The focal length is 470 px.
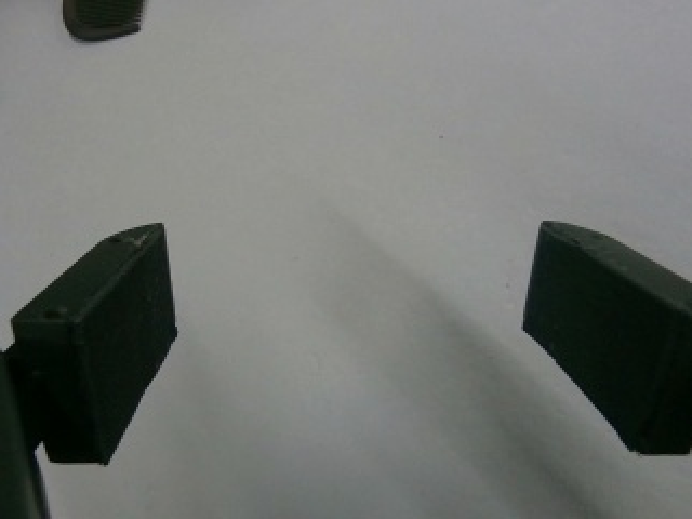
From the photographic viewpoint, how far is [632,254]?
0.088m

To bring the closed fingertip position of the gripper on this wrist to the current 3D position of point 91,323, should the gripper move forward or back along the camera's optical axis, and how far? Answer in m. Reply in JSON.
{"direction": "back", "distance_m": 0.045}

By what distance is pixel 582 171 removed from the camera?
152 mm

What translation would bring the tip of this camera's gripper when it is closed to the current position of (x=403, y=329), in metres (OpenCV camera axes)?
(0.015, 0.015, 0.030)

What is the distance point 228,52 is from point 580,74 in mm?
144

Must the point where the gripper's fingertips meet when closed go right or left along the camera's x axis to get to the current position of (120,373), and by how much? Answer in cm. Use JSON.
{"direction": "left", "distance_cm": 4.0}

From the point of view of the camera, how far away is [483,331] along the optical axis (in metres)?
0.137

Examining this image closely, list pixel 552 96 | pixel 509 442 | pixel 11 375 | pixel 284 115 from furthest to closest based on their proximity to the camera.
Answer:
pixel 284 115
pixel 552 96
pixel 509 442
pixel 11 375

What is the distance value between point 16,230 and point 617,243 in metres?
0.218

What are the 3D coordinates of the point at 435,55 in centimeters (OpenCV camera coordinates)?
(3.5, -8.0, 18.5)

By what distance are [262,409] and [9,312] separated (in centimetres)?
11.5

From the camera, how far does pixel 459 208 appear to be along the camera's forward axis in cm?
15.5

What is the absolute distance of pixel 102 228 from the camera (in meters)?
0.183

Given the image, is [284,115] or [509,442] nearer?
[509,442]

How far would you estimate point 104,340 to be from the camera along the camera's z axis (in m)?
0.072

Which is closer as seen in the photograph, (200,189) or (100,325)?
(100,325)

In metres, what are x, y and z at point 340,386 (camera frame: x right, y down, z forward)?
(-0.002, 0.037, 0.139)

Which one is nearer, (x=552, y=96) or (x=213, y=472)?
(x=213, y=472)

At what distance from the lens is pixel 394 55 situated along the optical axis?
7.43 inches

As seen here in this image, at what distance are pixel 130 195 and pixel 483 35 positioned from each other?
0.153 metres

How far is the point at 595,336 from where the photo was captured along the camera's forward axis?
86mm

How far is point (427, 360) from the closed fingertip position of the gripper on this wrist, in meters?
0.040

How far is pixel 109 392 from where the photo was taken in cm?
7.3

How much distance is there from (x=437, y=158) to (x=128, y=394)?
0.124 meters

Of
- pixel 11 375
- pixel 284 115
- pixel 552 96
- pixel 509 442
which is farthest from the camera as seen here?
pixel 284 115

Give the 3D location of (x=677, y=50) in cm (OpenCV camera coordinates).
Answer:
(11.1, -7.0, 16.3)

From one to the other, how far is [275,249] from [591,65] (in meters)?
0.127
